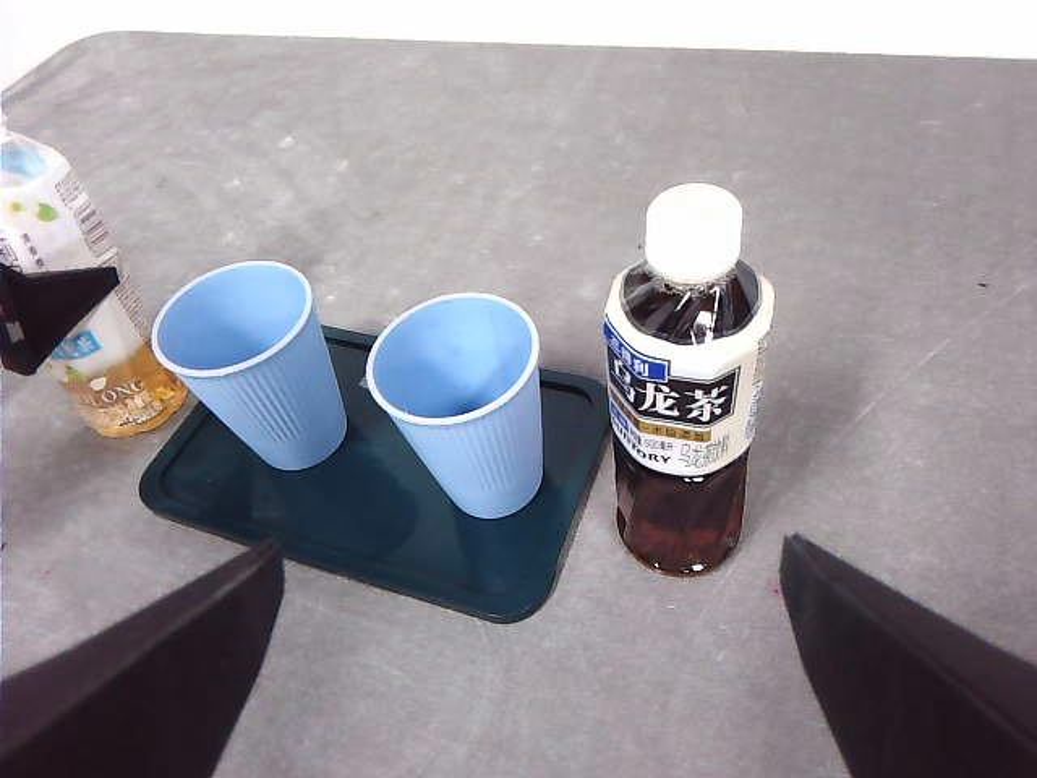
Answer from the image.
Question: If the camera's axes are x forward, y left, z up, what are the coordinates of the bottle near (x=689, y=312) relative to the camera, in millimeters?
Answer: 245, -53, 25

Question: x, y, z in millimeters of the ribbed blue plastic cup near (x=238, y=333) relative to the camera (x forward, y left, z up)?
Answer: 418, 167, 31

